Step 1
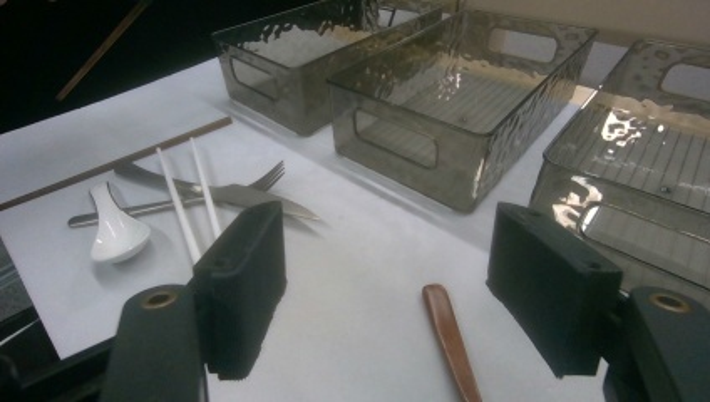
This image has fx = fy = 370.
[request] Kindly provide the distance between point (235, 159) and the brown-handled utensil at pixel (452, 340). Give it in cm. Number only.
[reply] 26.6
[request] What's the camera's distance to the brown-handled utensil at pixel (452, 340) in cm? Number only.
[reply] 21.3
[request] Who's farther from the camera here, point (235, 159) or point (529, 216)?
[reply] point (235, 159)
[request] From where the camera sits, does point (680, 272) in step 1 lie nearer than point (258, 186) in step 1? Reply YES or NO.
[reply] YES
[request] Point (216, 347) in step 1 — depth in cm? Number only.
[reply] 6.8
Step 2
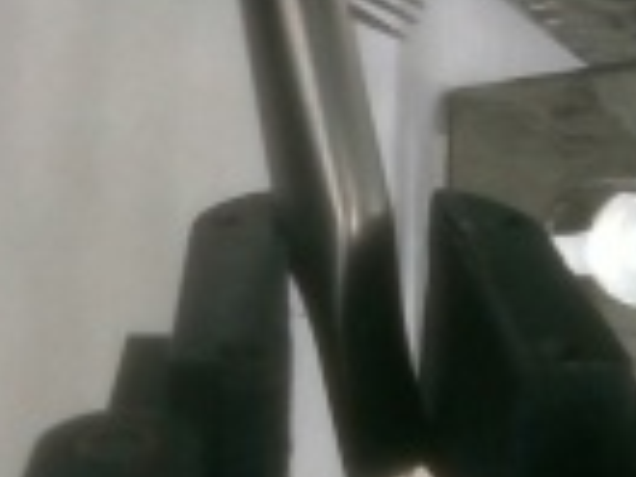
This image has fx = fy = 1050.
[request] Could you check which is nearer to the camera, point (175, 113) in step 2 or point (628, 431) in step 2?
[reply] point (628, 431) in step 2
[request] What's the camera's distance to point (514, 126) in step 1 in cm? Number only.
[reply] 28.0
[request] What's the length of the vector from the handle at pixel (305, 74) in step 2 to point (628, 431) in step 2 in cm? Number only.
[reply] 3.5
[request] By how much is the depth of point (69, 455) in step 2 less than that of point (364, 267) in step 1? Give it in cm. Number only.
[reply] 19.5
